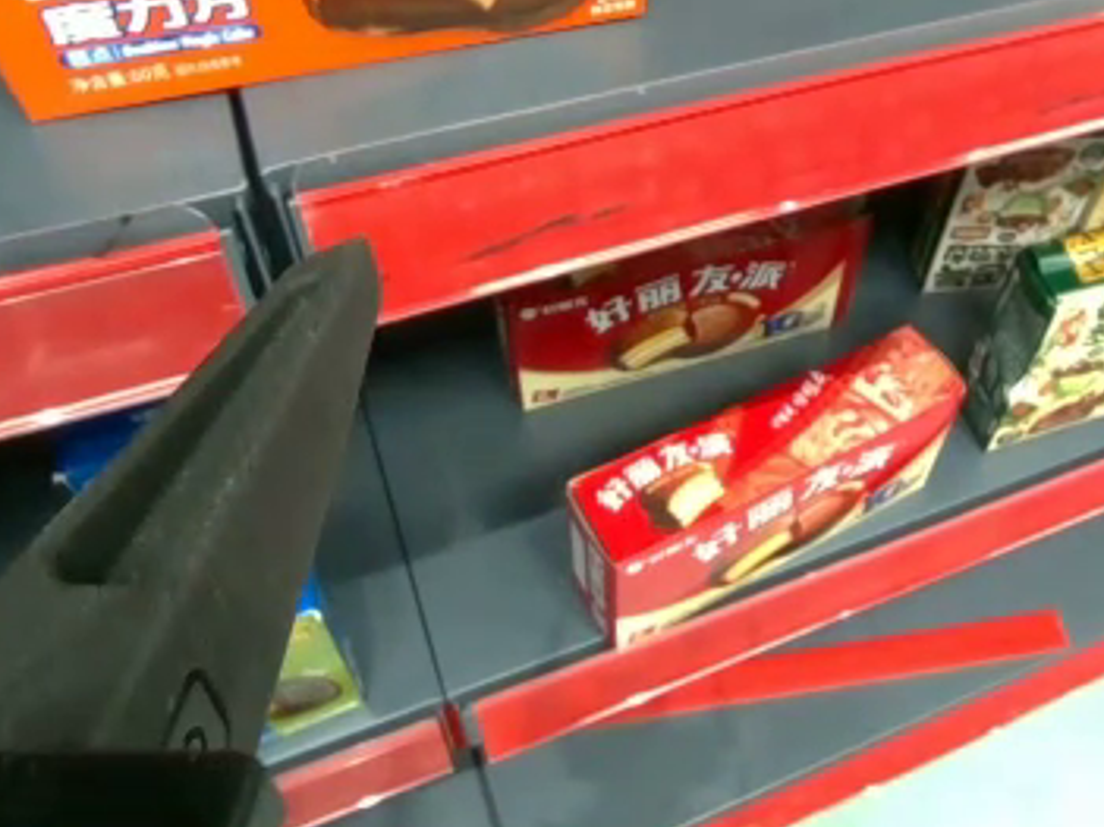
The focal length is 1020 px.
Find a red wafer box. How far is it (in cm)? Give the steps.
Location: (756, 482)
Endpoints: (577, 574), (960, 383)
Size in pixels = √((960 - 577)² + (574 - 383)²) = 428 px
True size ≈ 26.0 cm
Distance from the camera = focal length × true size / size in pixels = 1020 × 26.0 / 428 = 62.0 cm
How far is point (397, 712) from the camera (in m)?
0.587
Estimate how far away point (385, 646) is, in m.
0.609
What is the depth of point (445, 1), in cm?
31.2
